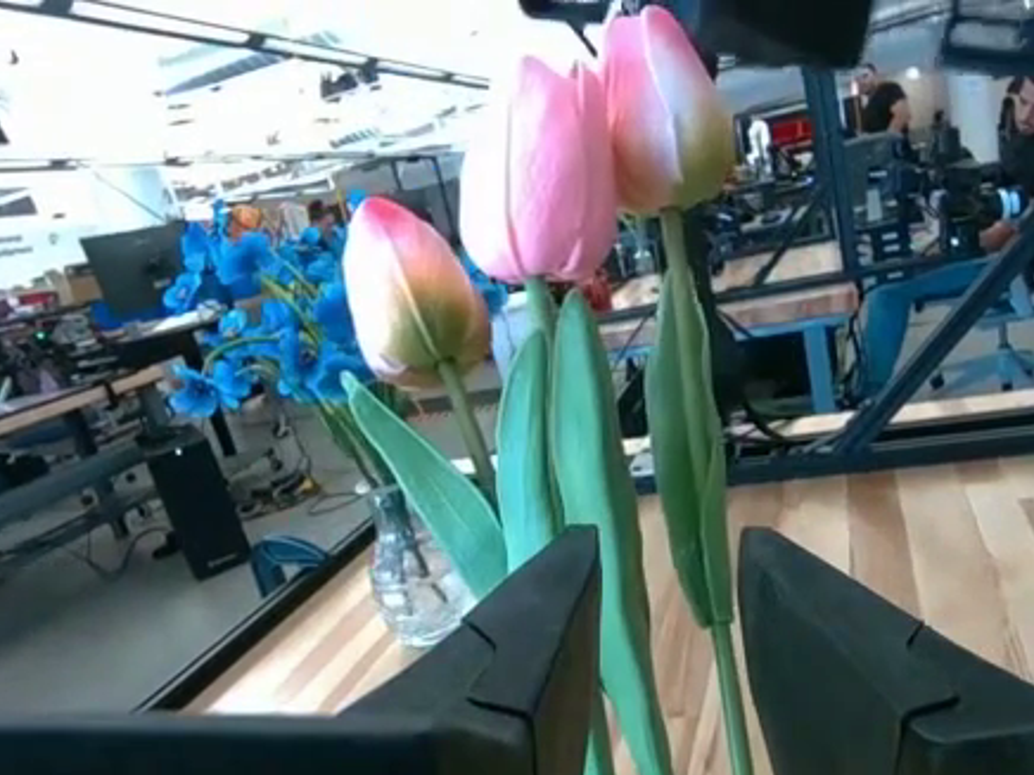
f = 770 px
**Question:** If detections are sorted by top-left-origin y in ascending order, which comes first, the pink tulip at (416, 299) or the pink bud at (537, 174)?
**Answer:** The pink bud

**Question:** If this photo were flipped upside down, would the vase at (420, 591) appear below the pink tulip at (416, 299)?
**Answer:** No

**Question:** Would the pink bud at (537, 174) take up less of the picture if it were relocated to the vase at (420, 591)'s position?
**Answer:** Yes

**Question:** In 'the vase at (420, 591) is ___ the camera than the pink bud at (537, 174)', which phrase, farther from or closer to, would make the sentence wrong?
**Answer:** Closer to

